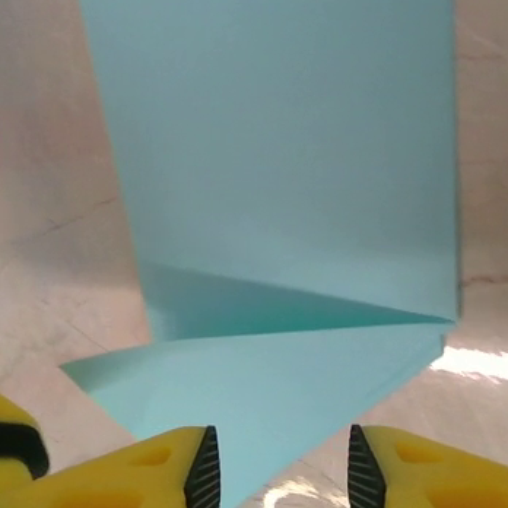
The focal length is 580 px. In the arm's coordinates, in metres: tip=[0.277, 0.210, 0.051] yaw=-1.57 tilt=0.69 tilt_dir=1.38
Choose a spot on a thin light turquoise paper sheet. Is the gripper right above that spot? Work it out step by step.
Thin light turquoise paper sheet: pixel (269, 24)
Spot straight below the gripper: (402, 351)
Error right in the picture ≈ -0.033 m
Error up in the picture ≈ 0.066 m
Picture right, in the arm's axes = (cos(yaw), sin(yaw)) = (cos(-1.57), sin(-1.57)) = (0.001, -1.000)
Picture up, in the arm's axes = (-sin(yaw), cos(yaw)) = (1.000, 0.001)
Move = error right · picture right + error up · picture up = -0.033 · (0.001, -1.000) + 0.066 · (1.000, 0.001) = (0.066, 0.033) m
Target = tip + move = (0.277, 0.210) + (0.066, 0.033) = (0.343, 0.243) m
Distance to move = √(0.066² + 0.033²) = 0.074 m
Lined up (within 0.02 m)? 0.074 ≥ 0.02, so no
